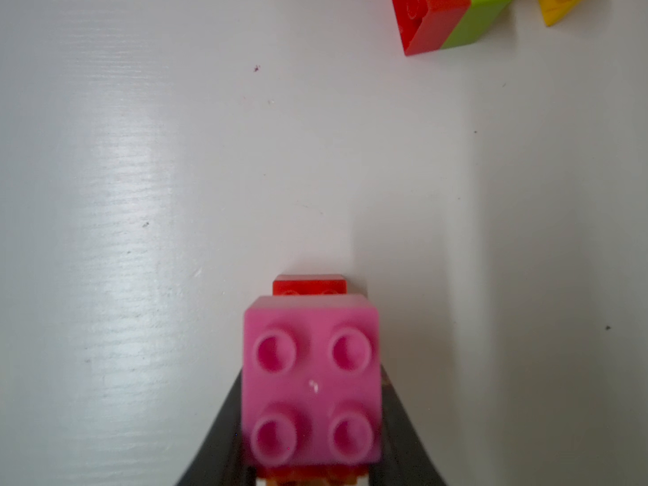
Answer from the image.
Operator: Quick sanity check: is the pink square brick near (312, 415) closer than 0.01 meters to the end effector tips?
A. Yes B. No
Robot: B
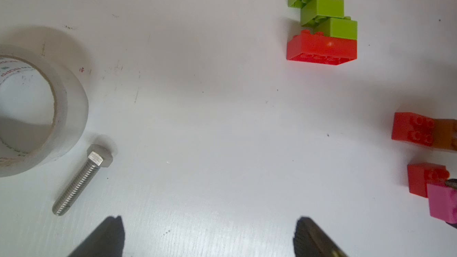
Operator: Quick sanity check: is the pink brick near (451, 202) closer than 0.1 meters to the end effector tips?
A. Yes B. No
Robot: B
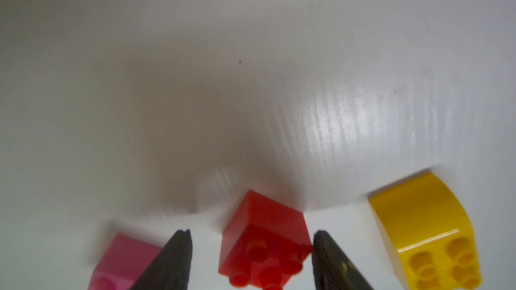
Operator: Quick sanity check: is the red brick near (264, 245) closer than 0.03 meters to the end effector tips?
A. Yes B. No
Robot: A
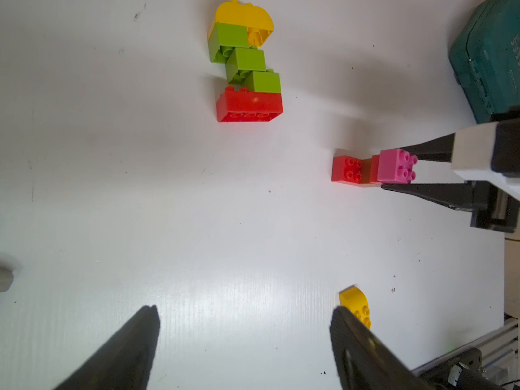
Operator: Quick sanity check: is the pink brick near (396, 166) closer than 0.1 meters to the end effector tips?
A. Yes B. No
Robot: B
